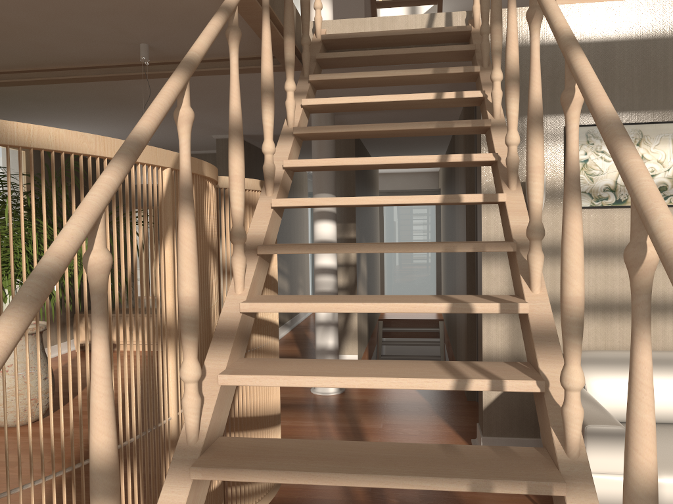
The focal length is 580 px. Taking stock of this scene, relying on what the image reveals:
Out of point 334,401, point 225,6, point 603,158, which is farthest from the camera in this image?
point 334,401

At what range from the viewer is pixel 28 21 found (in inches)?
115

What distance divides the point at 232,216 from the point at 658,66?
281 centimetres

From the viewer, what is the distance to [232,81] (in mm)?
1854

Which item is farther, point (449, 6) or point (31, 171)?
point (449, 6)

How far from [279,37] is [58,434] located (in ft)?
10.2

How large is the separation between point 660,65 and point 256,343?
276 cm

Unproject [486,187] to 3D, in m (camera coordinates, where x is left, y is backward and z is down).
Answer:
(-0.90, -3.51, -0.39)

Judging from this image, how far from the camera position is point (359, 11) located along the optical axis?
7.17 metres

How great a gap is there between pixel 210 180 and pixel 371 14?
696cm

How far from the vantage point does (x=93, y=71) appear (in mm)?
3758

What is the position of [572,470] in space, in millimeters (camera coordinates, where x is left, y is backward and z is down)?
(-538, -1332, 499)

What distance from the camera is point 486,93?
2.75 m

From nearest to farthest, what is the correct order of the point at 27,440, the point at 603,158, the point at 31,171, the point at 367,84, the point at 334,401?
the point at 31,171 < the point at 367,84 < the point at 603,158 < the point at 27,440 < the point at 334,401

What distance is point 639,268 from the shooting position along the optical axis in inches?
36.0

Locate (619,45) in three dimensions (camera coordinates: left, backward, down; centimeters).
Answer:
(-164, -338, -120)

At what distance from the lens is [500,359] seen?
11.6 feet

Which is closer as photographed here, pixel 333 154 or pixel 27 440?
pixel 27 440

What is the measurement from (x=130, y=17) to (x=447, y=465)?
2.60 meters

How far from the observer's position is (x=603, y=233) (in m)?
3.43

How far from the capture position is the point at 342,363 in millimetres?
1692

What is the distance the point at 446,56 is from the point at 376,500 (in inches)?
94.5
